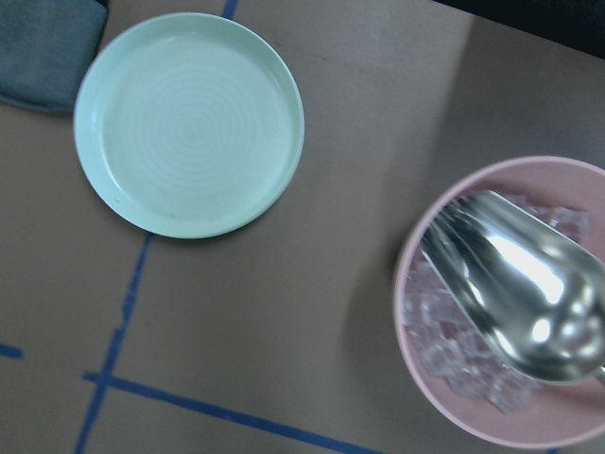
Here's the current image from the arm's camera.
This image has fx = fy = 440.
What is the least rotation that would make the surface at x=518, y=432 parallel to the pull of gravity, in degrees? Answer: 11°
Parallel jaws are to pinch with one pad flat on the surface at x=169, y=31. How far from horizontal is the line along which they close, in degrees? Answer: 56°
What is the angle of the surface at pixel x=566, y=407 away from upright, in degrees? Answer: 14°
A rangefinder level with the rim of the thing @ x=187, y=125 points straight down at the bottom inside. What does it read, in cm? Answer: 1.3 centimeters
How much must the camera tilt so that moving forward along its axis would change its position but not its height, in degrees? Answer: 87°
